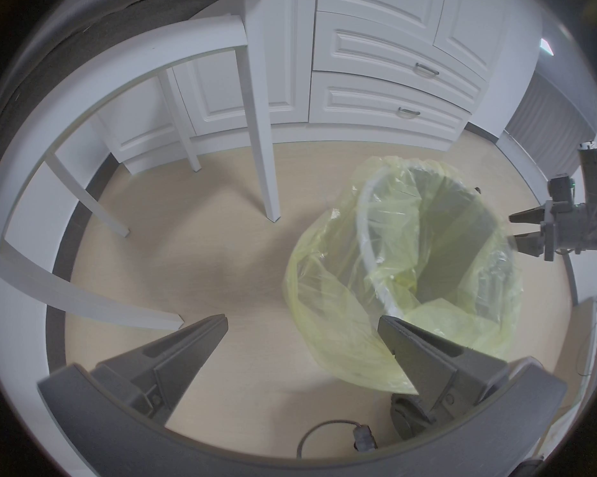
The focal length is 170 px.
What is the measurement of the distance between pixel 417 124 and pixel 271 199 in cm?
71.2

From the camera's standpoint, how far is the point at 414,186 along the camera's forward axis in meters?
0.178

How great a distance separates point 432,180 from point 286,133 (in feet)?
1.756

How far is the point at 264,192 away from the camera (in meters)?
0.325

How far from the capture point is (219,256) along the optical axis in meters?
0.364

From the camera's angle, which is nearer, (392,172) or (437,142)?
(392,172)

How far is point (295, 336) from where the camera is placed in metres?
0.290

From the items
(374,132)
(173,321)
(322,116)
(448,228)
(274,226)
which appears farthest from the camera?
(374,132)

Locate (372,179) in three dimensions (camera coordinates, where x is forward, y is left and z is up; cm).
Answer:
(15.2, -7.3, 5.9)

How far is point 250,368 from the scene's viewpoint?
0.258 m

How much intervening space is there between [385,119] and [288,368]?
0.825 m

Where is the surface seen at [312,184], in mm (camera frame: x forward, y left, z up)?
(475, -42, 159)

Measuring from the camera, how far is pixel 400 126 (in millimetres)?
532

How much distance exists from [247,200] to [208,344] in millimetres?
415

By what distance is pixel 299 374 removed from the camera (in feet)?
0.839

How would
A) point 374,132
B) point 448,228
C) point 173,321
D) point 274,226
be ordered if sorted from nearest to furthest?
point 448,228
point 173,321
point 274,226
point 374,132

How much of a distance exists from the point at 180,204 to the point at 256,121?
394 mm

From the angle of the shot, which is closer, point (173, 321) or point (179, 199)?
point (173, 321)

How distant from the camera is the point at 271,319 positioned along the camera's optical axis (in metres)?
0.304

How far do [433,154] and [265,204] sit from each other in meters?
0.852

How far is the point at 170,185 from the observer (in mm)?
482

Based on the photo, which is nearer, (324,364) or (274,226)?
(324,364)

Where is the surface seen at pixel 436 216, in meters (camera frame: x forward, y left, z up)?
(0.209, -0.213, 0.033)
